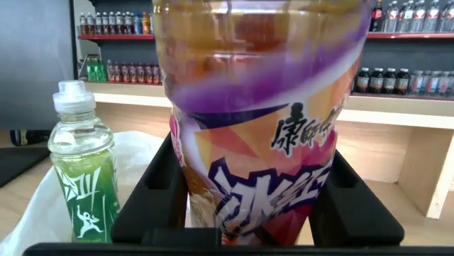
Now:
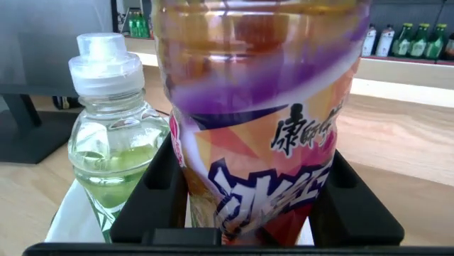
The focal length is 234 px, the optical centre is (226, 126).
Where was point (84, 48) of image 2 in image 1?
[61, 88]
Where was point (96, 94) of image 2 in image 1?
[68, 110]
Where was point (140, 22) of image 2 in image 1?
[98, 67]
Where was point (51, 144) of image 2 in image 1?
[12, 172]
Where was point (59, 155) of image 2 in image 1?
[19, 181]
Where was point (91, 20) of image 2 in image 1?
[55, 69]
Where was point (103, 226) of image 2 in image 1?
[68, 197]
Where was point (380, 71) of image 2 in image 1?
hidden
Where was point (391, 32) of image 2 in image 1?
hidden
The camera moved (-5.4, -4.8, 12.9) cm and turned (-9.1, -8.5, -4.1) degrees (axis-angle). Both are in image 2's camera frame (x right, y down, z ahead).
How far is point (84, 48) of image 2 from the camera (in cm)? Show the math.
Same point in image 1: (61, 88)
Lens distortion: small
Without the rotation = (61, 88) rotated by (9.1, 8.5, 4.1) degrees = (107, 43)
Parallax in x = 107 - 84 = 23 px
Pixels from centre = 107 - 226 = -119 px
Depth = (focal length * move right - pixels from centre * move ahead) / parallax = (234 * (-5.4) - (-119) * 12.9) / 23 = (-1263.6 - (-1535.1)) / 23 = 271.5 / 23 = 11.8 cm
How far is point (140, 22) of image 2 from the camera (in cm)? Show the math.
Same point in image 1: (98, 67)
Lens distortion: small
Without the rotation = (98, 67) rotated by (9.1, 8.5, 4.1) degrees = (140, 23)
Parallax in y = 23 - 22 = 1 px, too small to triangulate
Depth ≈ 157.1 cm
